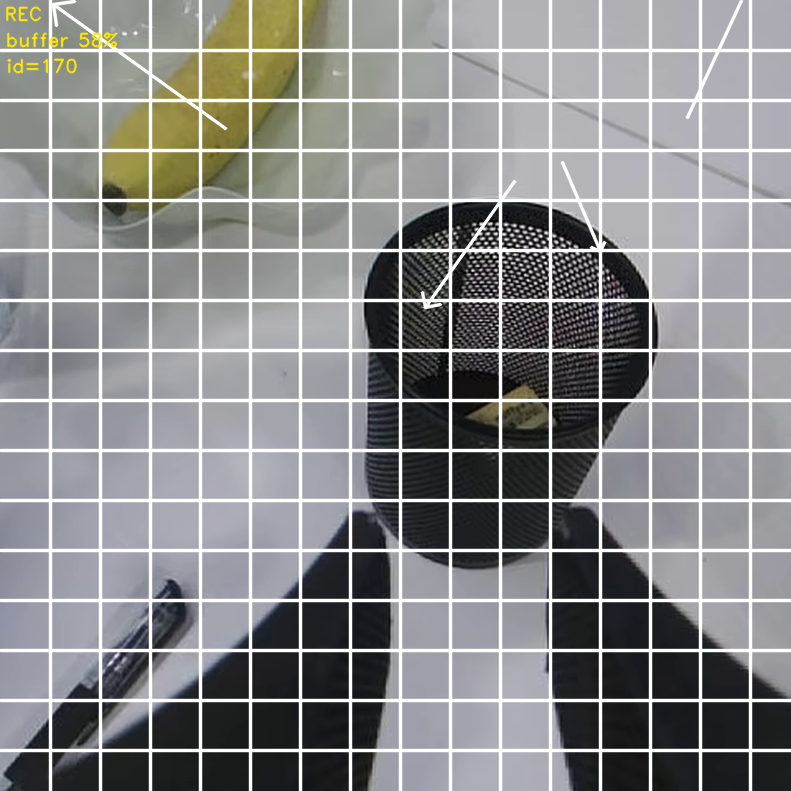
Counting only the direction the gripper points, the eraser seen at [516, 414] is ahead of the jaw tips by 17.0 centimetres.
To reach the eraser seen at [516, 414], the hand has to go right.
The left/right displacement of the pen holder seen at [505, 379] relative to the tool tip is 1.8 centimetres right.
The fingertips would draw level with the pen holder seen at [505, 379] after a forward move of 19.1 centimetres.
